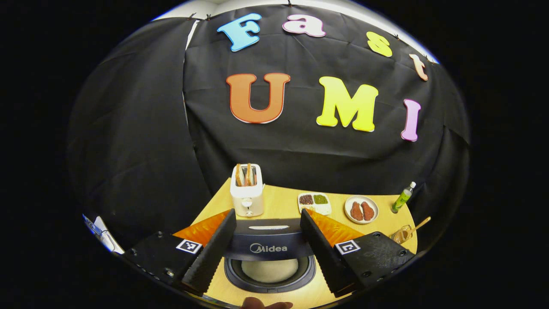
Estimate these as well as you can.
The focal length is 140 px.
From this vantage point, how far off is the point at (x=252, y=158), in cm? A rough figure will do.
Approximately 73cm.
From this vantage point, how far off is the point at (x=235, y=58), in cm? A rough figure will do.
Approximately 50cm.
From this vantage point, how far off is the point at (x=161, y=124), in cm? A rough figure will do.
Approximately 50cm.
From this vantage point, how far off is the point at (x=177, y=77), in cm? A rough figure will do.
Approximately 48cm.
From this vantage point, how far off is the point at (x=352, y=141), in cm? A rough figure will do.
Approximately 62cm.
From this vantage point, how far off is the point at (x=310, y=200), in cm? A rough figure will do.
Approximately 58cm.
